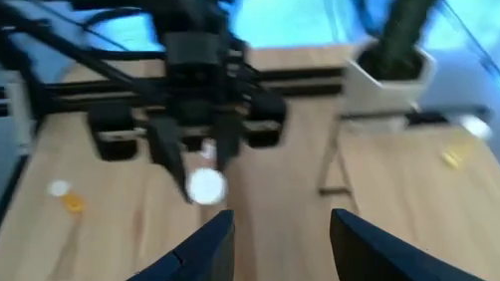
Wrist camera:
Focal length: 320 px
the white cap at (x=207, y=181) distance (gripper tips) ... 133 mm
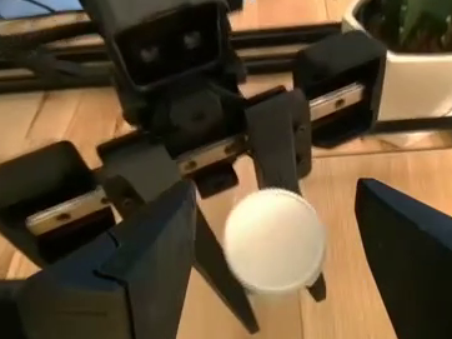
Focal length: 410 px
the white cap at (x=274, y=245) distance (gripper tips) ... 14 mm
